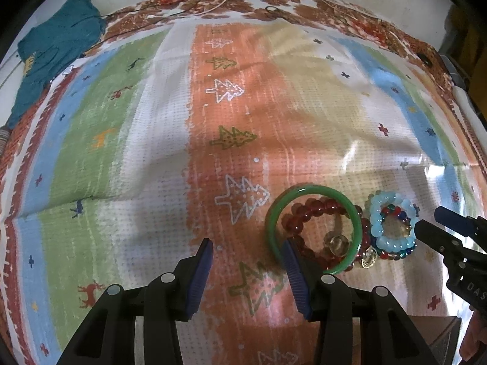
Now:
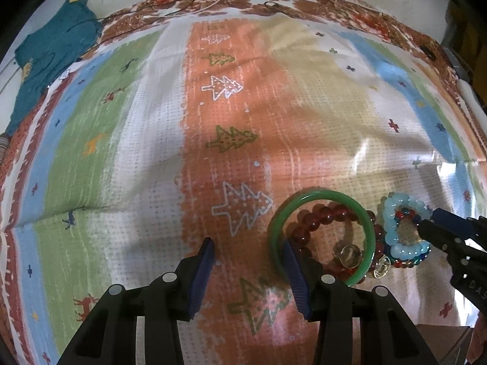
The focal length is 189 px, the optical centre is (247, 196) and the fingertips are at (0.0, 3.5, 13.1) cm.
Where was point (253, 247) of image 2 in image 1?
[252, 234]
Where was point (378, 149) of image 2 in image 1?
[366, 150]
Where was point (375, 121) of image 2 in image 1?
[365, 125]
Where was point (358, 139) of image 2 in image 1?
[348, 141]
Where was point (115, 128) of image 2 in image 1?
[123, 124]
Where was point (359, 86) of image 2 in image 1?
[352, 93]
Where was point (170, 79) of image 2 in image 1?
[176, 80]
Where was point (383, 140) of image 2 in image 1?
[371, 142]
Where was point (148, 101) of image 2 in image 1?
[156, 99]
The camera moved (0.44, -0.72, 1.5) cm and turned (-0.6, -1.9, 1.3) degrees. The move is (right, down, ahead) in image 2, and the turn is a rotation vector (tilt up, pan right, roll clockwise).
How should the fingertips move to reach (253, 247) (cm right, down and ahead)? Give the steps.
Same point in image 1: (252, 234)
Lens distortion: small
With the camera's turn undone = (252, 234) rotated by (0.6, 1.9, -1.3) degrees = (259, 232)
Disparity in y = 232 − 247 = -15 px
Pixels from centre = 232 − 196 = 36 px
Depth = (focal length × move down − pixels from centre × move ahead) / disparity = (189 × (-0.72) − 36 × 1.5) / (-15) = (-136.08 − 54) / (-15) = -190.08 / (-15) = 12.7 cm
Right of the camera = (x − centre x) × depth / focal length = (253 − 247) × 12.7 / 189 = 0.4 cm
Down from the camera = (y − centre y) × depth / focal length = (247 − 196) × 12.7 / 189 = 3.4 cm
Offset = (right, down, depth) − fingertips = (0.4, 3.4, 12.7) − (0.0, 3.5, 13.1) = (0.4, -0.1, -0.4) cm
Between the fingers? yes
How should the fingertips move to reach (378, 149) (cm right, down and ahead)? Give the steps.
Same point in image 1: (366, 150)
Lens distortion: too large to triangulate
Depth by eye ≈ 14.0 cm
Right of the camera ≈ 12.1 cm
Down from the camera ≈ -4.4 cm
Offset = (right, down, depth) − fingertips = (12.1, -4.4, 14.0) − (0.0, 3.5, 13.1) = (12.1, -7.9, 0.9) cm
Between the fingers? no
